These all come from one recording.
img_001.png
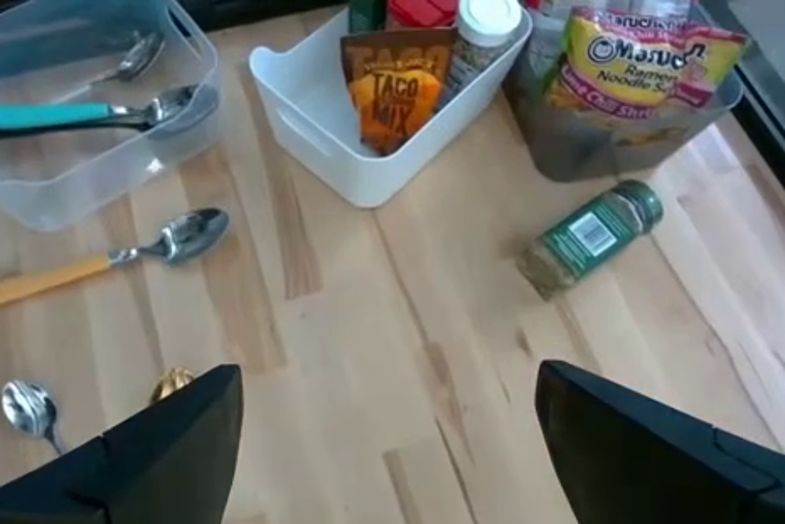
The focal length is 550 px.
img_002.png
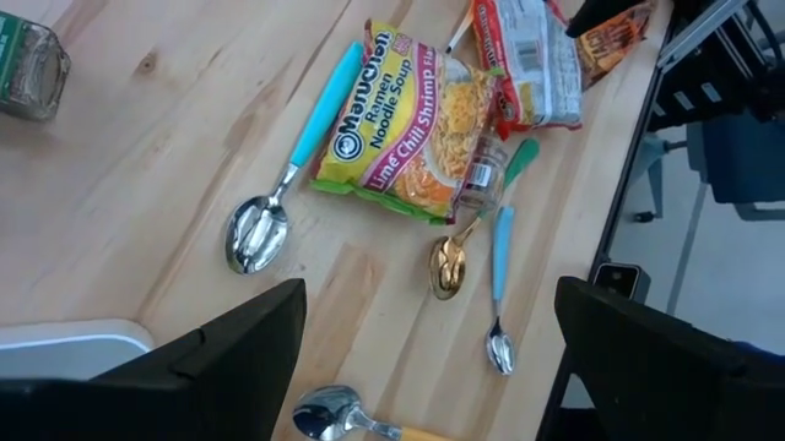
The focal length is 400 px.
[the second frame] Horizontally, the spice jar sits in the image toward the left.
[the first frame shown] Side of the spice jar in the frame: right.
